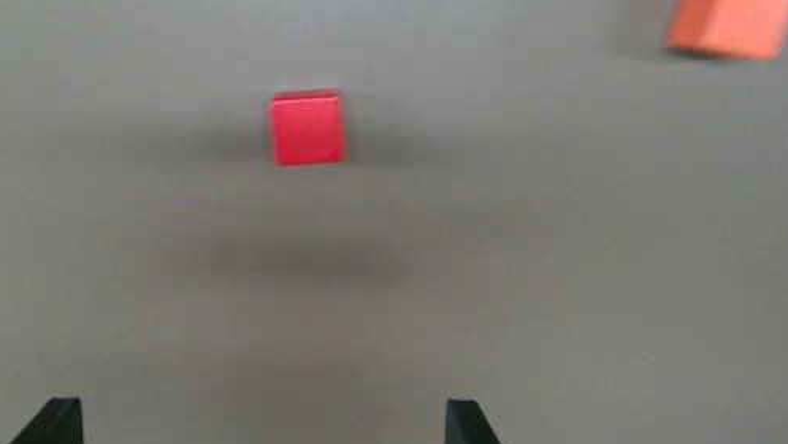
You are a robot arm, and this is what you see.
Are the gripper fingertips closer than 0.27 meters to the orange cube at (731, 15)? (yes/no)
no
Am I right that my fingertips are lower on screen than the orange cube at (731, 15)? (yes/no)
yes
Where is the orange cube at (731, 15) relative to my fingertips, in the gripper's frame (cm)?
right by 29.5 centimeters, up by 15.1 centimeters, forward by 25.7 centimeters
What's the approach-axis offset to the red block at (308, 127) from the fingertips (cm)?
28.1 centimeters
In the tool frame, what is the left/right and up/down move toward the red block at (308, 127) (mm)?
right by 13 millimeters, up by 76 millimeters
